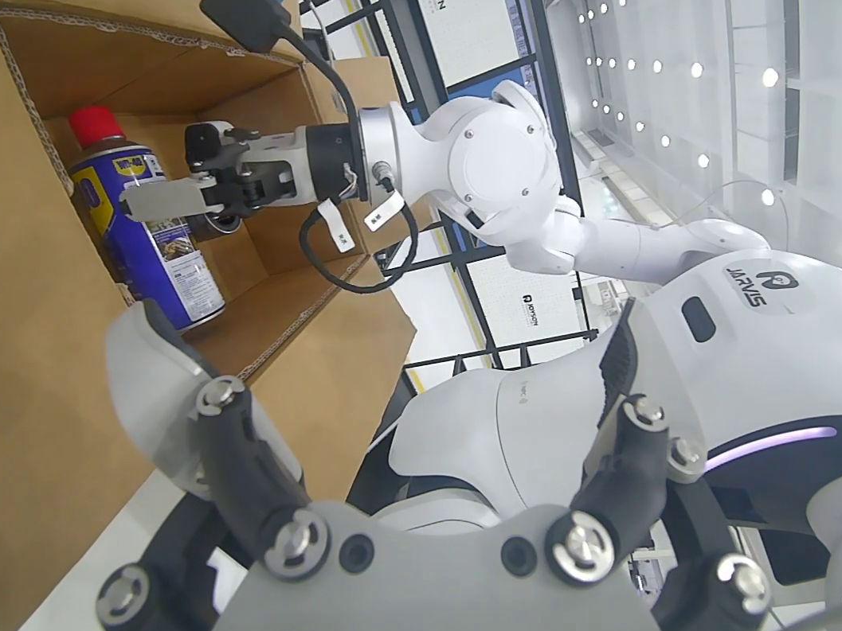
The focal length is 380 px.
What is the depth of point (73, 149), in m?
0.30
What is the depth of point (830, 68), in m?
3.41
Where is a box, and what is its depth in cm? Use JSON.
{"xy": [45, 464], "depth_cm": 12.9}
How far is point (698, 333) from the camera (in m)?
0.38
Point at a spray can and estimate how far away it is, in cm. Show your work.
Location: (154, 257)
Opposite edges: (85, 107), (190, 327)
Size in pixels = sqrt((190 - 85)**2 + (327 - 107)**2) = 244 px
Actual size ~ 19.5 cm
Depth = focal length * actual size / size in pixels = 380 * 19.5 / 244 = 30.4 cm
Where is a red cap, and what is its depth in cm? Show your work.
Location: (95, 122)
Opposite edges: (73, 131), (114, 118)
Size in pixels = sqrt((114 - 73)**2 + (131 - 118)**2) = 43 px
Actual size ~ 3.3 cm
Depth = focal length * actual size / size in pixels = 380 * 3.3 / 43 = 29.2 cm
